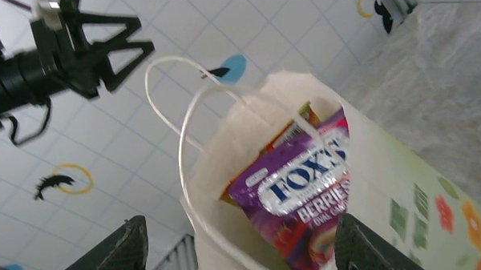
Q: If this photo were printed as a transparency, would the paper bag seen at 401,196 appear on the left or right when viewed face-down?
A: left
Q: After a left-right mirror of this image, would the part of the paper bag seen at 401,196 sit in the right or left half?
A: left
